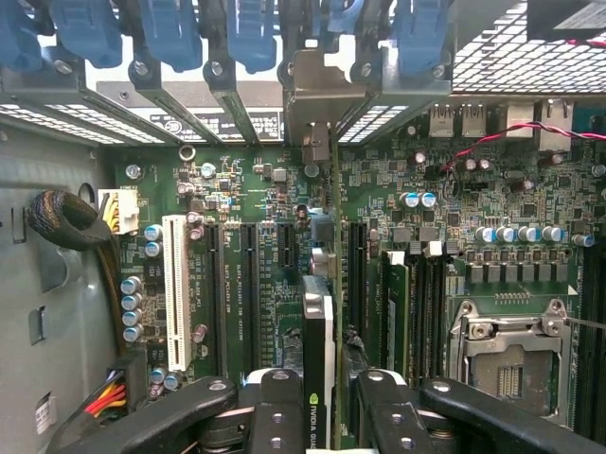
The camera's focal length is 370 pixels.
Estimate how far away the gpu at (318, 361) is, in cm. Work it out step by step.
True size ≈ 1.2 cm
Edges: (303, 361), (334, 361)
Size in pixels = 334 - 303 = 31 px
Distance = focal length * true size / size in pixels = 370 * 1.2 / 31 = 14.3 cm
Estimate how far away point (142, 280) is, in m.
0.212
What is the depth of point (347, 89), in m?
0.106
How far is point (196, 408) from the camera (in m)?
0.088
